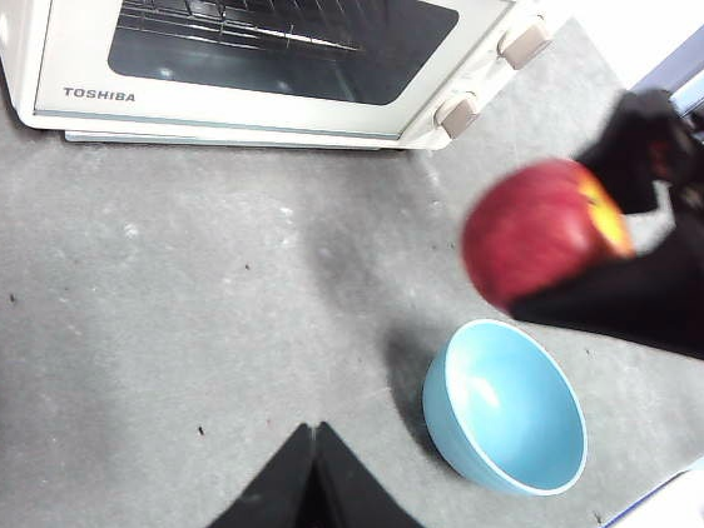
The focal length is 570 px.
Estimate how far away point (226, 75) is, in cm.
36.0
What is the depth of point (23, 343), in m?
0.301
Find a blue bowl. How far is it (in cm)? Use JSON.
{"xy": [505, 407], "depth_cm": 43.1}
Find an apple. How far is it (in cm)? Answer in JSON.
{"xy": [539, 230], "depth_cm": 25.5}
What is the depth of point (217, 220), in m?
0.405
